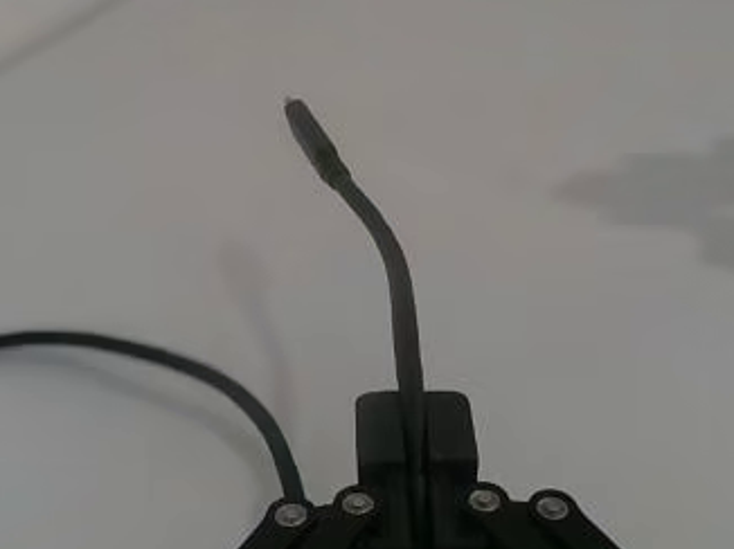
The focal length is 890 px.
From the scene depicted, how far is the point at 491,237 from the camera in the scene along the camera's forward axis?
302mm

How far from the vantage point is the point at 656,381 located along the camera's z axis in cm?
24.5

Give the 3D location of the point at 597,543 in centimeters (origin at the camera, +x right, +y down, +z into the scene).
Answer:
(3.7, 4.3, 13.8)

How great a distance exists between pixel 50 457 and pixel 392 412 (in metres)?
0.131

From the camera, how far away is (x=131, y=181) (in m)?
0.356

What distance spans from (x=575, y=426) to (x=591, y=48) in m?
0.219

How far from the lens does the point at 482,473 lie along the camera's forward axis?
228mm

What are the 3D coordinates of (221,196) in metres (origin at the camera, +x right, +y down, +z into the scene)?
(-0.055, -0.029, 0.341)

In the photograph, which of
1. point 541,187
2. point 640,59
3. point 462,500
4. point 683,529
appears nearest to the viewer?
point 462,500

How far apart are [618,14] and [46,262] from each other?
0.916ft

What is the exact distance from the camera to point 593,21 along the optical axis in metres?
0.419

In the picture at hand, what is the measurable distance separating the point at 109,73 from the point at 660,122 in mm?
257

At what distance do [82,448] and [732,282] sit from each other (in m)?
0.201

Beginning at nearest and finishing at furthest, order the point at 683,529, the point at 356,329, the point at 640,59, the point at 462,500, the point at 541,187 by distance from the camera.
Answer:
1. the point at 462,500
2. the point at 683,529
3. the point at 356,329
4. the point at 541,187
5. the point at 640,59

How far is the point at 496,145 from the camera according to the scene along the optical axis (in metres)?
0.347

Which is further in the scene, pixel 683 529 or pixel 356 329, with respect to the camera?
pixel 356 329

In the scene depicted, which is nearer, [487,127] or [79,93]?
[487,127]

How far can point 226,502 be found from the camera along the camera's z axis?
0.231m

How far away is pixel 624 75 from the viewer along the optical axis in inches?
14.83

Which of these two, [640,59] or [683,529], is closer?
[683,529]

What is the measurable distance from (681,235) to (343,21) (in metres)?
0.227

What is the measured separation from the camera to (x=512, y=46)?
16.09 inches

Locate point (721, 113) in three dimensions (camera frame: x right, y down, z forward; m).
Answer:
(0.138, -0.062, 0.345)
